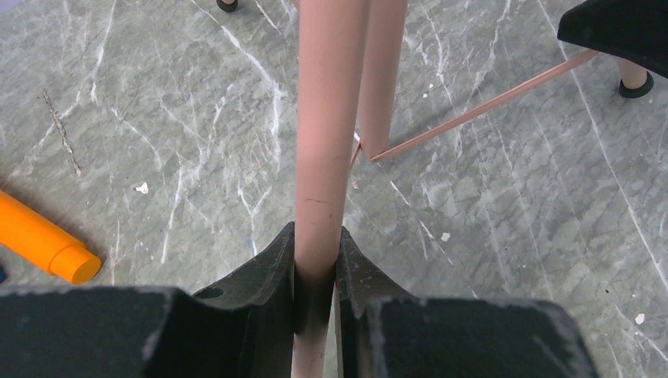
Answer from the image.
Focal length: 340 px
When you look at this picture and think about how far things are from the camera, which would you say is nearer, point (205,282) or point (272,318)? Tell me briefly.

Point (272,318) is nearer the lens.

When you look at this picture and think about how far things are from the camera, which would you say is nearer, point (271,43) or point (466,200)? Tell me briefly.

Point (466,200) is nearer the lens.

When you look at this picture and think about how far things are from the camera, which would you say is nearer, point (650,328) or point (557,57)? Tell me briefly.

Point (650,328) is nearer the lens.

Need depth of point (402,121) from the camera. Tell me briefly.

Roughly 28.9 cm.

what is distance between point (271,43) and point (205,282)
Tell me briefly.

Best guess: 22.2 cm.

Please estimate how far point (650,328) lies from point (402,121). Tell me briefly.

Looks like 23.1 cm.

